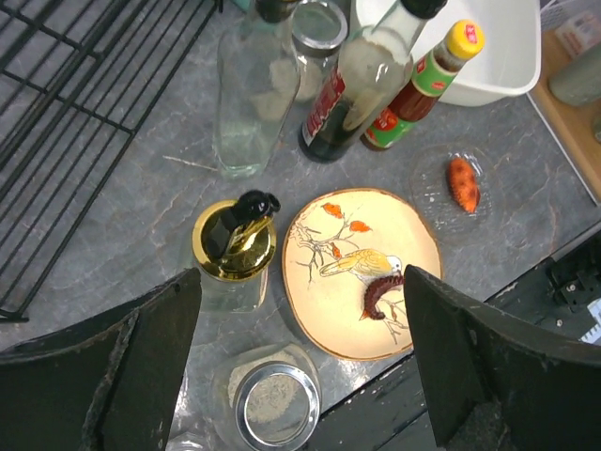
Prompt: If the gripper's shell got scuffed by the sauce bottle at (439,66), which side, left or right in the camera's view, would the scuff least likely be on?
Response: Left

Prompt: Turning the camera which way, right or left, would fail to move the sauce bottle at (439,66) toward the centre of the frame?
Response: Left

